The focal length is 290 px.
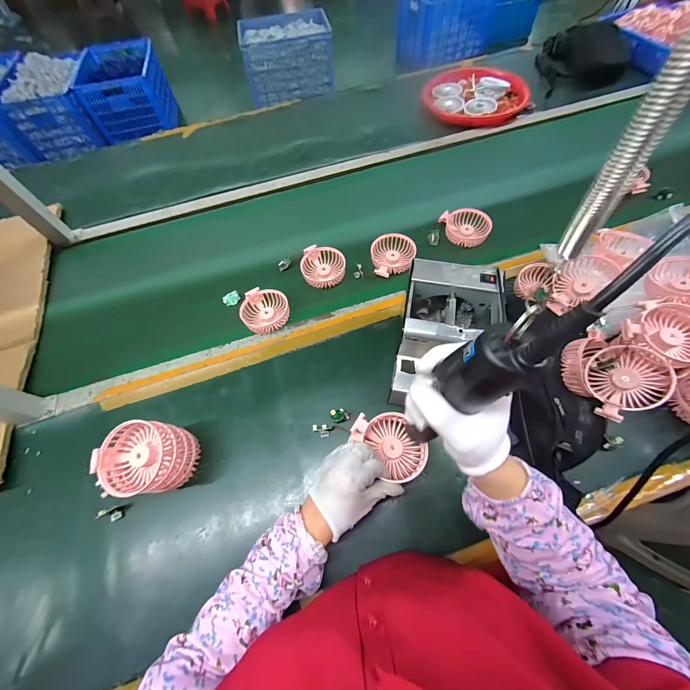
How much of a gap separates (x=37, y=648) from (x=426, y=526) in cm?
50.8

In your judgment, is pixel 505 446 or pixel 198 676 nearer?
pixel 505 446

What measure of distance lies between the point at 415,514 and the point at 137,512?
40.3 cm

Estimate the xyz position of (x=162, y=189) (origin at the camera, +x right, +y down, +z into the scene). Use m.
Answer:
(-0.494, -0.421, 0.793)

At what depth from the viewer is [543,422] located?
390 millimetres

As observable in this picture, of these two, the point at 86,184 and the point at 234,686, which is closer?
the point at 234,686

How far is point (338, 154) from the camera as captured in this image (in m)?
0.793

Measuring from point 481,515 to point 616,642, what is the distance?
0.111m

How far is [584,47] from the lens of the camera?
801 mm

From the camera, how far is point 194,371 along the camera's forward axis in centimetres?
52.1

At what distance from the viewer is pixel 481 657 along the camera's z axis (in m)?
0.201

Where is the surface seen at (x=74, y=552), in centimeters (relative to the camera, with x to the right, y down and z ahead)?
(-37.7, 28.9, 40.8)

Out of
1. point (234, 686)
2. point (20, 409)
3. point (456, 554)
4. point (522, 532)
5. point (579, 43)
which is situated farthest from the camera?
point (579, 43)

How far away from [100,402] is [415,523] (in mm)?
554

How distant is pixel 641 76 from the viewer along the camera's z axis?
30.46 inches

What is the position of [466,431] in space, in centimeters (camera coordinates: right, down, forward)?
(9.3, 6.6, 22.3)

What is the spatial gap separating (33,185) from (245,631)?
1144mm

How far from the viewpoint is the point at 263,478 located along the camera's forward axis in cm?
43.9

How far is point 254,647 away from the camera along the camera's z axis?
0.253m

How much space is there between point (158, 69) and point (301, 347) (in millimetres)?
2590

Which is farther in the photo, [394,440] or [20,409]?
[20,409]

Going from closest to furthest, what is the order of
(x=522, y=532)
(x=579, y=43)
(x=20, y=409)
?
(x=522, y=532) → (x=20, y=409) → (x=579, y=43)

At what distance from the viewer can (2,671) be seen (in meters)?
0.343
